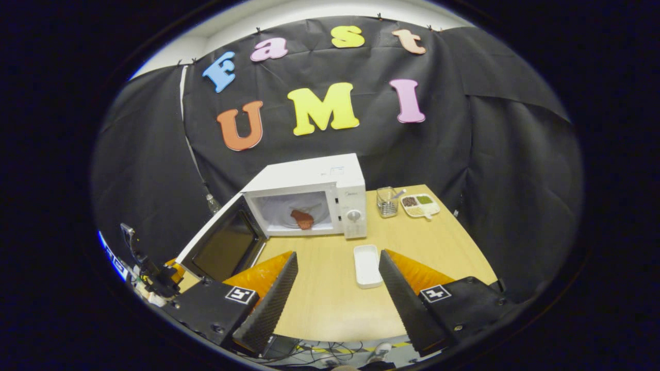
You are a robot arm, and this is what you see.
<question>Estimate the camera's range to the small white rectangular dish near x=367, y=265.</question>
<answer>435 millimeters.</answer>
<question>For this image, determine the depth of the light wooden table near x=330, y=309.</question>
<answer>326 millimeters.</answer>
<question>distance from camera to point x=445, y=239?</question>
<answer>466 millimeters.</answer>
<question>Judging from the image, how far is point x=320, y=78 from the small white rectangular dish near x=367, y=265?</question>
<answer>1011 millimeters.</answer>
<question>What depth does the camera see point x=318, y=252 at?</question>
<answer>541 millimeters.</answer>
